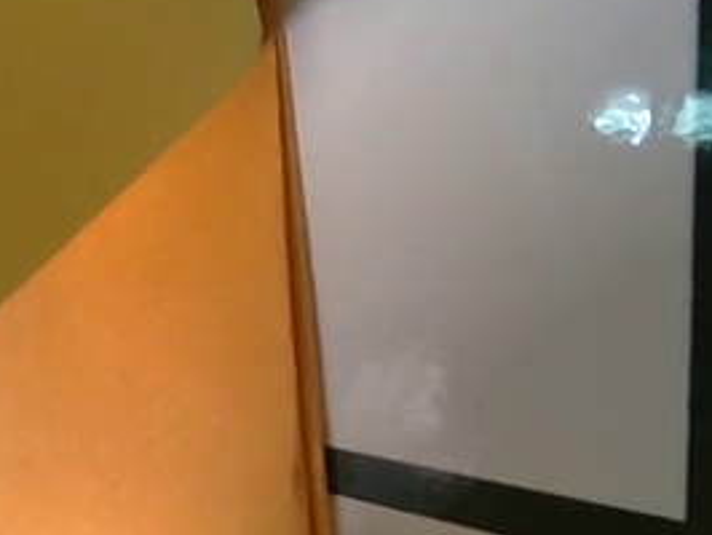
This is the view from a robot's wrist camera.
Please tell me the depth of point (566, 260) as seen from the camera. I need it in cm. It's about 6.8 centimetres away.
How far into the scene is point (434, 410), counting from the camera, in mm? I'd say 76 millimetres.
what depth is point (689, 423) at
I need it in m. 0.065 metres, roughly.
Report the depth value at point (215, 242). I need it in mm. About 85 millimetres.
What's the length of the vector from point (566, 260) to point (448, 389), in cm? About 1.3 centimetres apart.
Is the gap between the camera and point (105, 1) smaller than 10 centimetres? yes
